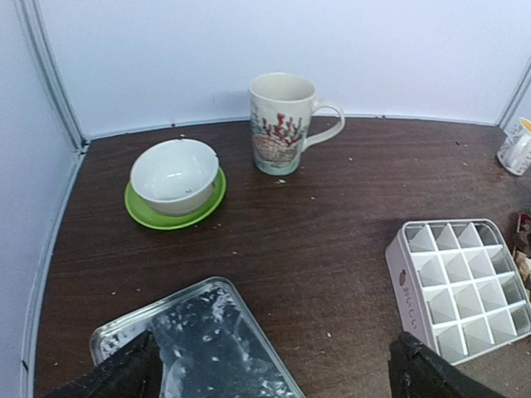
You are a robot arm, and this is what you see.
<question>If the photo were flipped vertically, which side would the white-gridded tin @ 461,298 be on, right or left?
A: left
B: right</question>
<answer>B</answer>
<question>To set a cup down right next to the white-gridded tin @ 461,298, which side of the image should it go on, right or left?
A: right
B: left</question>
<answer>A</answer>
